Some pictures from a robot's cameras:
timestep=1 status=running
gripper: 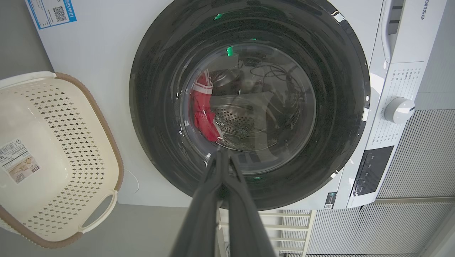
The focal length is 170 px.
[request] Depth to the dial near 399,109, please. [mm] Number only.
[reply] 333
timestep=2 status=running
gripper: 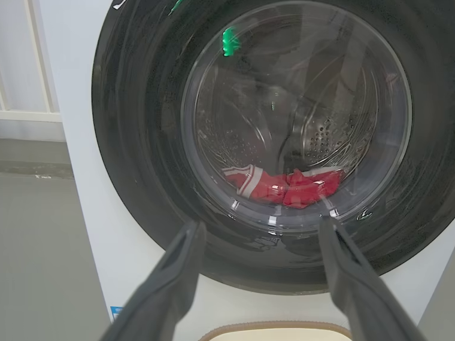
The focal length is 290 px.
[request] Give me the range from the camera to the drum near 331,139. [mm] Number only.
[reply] 428
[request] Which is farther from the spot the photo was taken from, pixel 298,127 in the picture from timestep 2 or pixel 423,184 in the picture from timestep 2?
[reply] pixel 298,127 in the picture from timestep 2
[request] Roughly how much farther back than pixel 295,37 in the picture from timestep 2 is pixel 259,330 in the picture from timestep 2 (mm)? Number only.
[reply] 140
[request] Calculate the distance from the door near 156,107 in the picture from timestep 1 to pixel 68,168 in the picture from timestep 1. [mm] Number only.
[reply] 290
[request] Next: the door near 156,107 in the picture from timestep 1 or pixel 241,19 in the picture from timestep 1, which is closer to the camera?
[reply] pixel 241,19 in the picture from timestep 1
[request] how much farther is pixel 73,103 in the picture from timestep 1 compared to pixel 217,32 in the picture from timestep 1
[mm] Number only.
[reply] 72
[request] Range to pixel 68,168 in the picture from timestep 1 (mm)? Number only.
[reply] 416
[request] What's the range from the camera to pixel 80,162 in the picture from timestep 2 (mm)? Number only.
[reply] 406
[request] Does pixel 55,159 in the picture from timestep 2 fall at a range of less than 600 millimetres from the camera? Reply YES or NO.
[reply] NO
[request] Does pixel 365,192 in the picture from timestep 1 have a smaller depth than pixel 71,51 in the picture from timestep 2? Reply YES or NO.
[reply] NO
